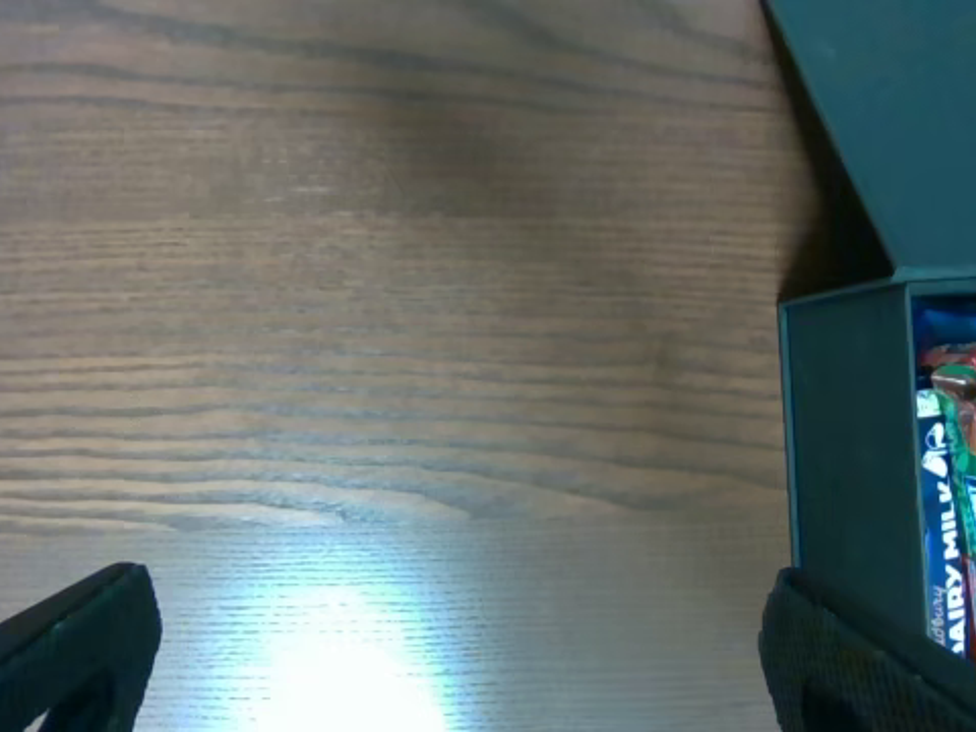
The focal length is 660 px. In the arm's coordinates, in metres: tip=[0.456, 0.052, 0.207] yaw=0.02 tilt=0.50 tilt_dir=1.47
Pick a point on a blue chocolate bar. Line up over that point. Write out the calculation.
Blue chocolate bar: pixel (944, 541)
Spot straight below the gripper: (419, 459)
Offset right in the image ≈ 0.206 m
Offset up in the image ≈ -0.025 m
Image right, in the arm's axes = (cos(yaw), sin(yaw)) = (cos(0.02), sin(0.02)) = (1.000, 0.020)
Image up, in the arm's axes = (-sin(yaw), cos(yaw)) = (-0.020, 1.000)
Move = offset right * image right + offset up * image up = 0.206 * (1.000, 0.020) + (-0.025) * (-0.020, 1.000) = (0.206, -0.021) m
Goal = tip + move = (0.456, 0.052) + (0.206, -0.021) = (0.662, 0.031) m
Distance to move = sqrt(0.206^2 + (-0.021)^2) = 0.207 m
Lined up to begin with (within 0.02 m)? 0.207 >= 0.02, so no
